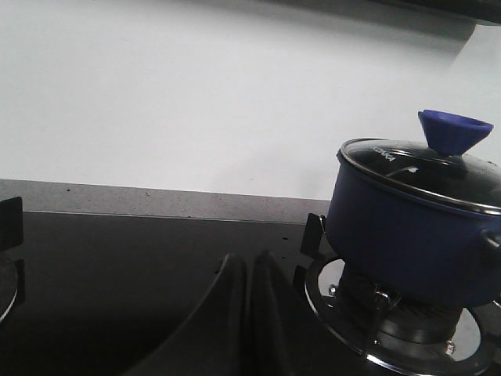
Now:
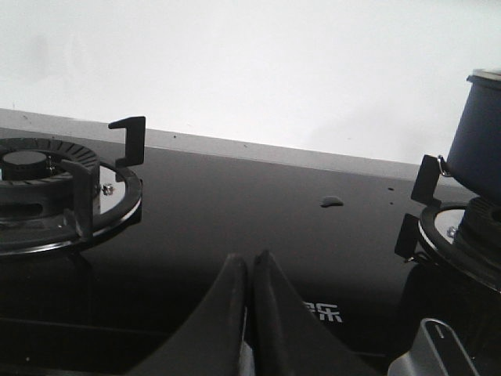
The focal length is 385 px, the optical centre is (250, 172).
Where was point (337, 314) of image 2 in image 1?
out of view
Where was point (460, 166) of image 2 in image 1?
[334, 236]
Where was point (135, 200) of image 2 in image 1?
[9, 299]
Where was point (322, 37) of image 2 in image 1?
[218, 87]
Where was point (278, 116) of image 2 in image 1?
[179, 162]
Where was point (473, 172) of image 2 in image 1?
[342, 245]
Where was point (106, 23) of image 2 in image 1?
out of view
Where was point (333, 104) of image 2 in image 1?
[233, 149]
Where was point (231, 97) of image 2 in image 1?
[128, 146]
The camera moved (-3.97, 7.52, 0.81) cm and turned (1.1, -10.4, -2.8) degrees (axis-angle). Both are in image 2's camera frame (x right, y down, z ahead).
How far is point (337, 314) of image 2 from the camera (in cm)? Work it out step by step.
In image 1: out of view, so can't triangulate
Depth ≈ 24.6 cm
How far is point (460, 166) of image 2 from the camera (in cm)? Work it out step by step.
In image 1: (334, 236)
Lens distortion: small
With the camera's turn undone = (334, 236) rotated by (-1.1, 10.4, 2.8) degrees = (408, 254)
Shift in y = 254 − 166 = 88 px
Pixels from centre = 254 − 172 = 82 px
Depth = (focal length × move down − pixels from centre × move ahead) ÷ shift = (385 × 7.52 − 82 × 0.81) ÷ 88 = (2895.2 − 66.42) ÷ 88 = 2828.78 ÷ 88 = 32.1 cm
